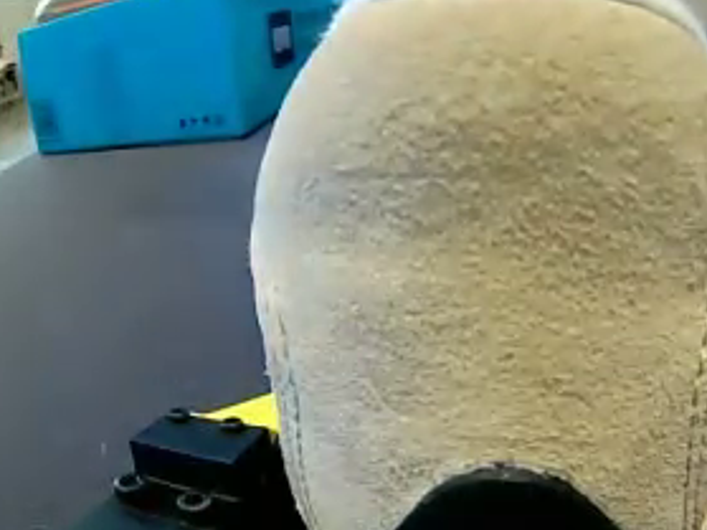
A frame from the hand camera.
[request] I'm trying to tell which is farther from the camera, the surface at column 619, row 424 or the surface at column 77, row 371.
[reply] the surface at column 77, row 371
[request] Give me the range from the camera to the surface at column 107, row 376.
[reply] 19.8 cm
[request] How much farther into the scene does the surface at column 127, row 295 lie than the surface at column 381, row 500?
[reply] 18.9 cm
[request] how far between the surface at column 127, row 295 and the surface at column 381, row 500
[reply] 22.2 cm
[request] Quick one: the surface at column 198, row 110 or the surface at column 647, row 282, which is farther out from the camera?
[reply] the surface at column 198, row 110
